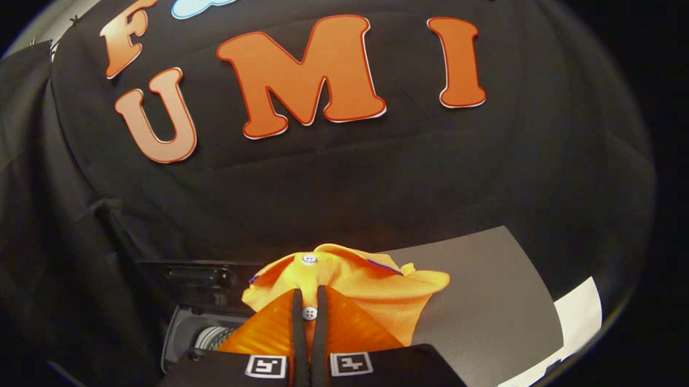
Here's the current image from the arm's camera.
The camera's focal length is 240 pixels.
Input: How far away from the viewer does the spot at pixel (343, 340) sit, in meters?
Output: Approximately 0.085 meters.
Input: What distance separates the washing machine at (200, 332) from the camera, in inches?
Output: Approximately 21.0 inches.
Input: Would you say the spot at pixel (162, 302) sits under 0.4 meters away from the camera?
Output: No.
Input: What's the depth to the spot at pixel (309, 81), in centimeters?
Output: Approximately 52.9 centimeters.
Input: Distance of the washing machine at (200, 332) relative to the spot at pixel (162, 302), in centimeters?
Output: Approximately 52.3 centimeters.
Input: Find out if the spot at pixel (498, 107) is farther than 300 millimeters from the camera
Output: Yes.
